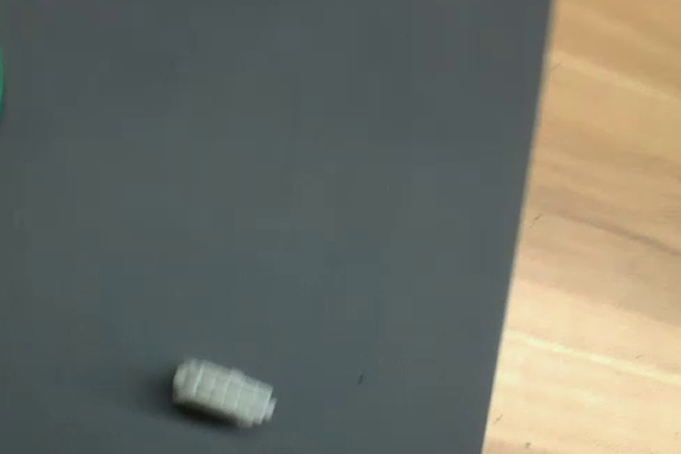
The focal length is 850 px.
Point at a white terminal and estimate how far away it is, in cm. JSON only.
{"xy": [220, 391], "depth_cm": 24.2}
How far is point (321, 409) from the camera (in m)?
0.271
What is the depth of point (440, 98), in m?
0.298
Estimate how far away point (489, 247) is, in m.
0.295
